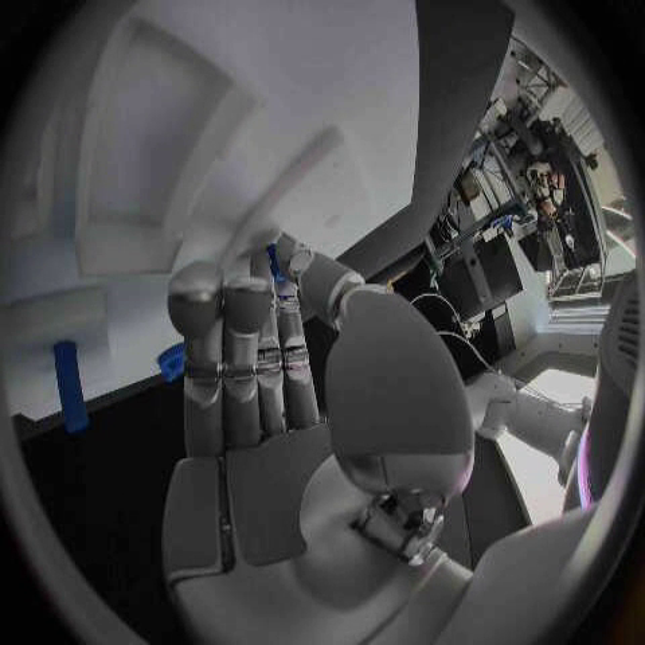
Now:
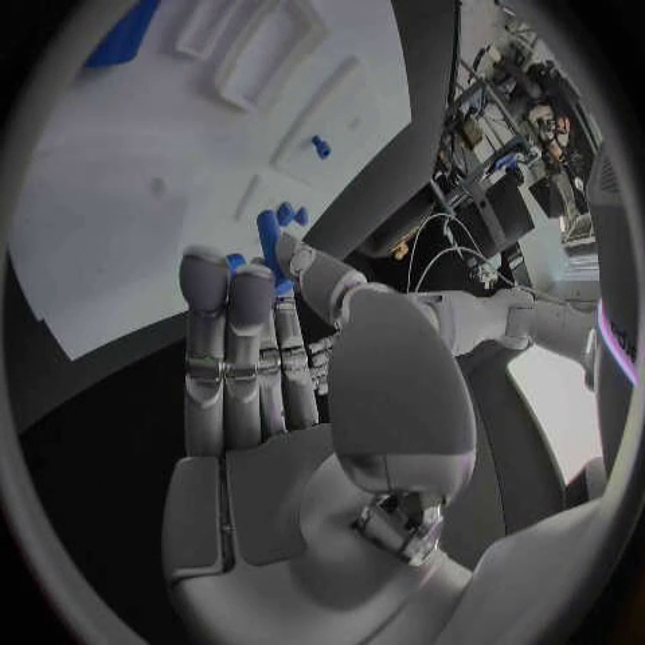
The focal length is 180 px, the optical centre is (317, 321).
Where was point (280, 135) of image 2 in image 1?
[217, 247]
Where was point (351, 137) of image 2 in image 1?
[329, 230]
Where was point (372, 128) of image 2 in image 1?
[360, 215]
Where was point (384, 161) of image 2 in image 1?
[374, 239]
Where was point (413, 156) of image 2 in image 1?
[408, 229]
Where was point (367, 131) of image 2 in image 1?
[353, 219]
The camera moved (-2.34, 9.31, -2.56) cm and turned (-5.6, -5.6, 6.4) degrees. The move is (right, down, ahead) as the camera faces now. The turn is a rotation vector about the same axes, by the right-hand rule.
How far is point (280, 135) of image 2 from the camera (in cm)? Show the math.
Match in image 1: (217, 247)
Lens distortion: too large to triangulate
Estimated depth ≈ 12.5 cm
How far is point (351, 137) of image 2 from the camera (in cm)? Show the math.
Match in image 1: (329, 230)
Lens distortion: too large to triangulate
Estimated depth ≈ 16.8 cm
